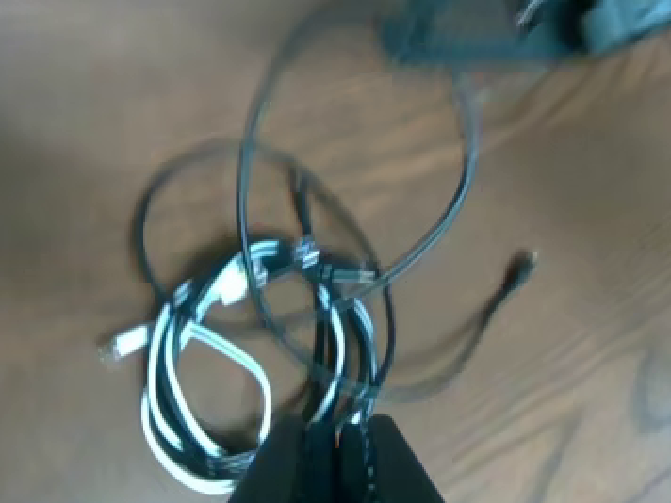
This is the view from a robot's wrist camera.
> between pixel 602,0 and pixel 102,251 which is further from camera
pixel 102,251
> between pixel 347,228 and pixel 432,25 which is further from camera
pixel 347,228
> between pixel 585,51 and pixel 379,264 which is further from camera
pixel 379,264
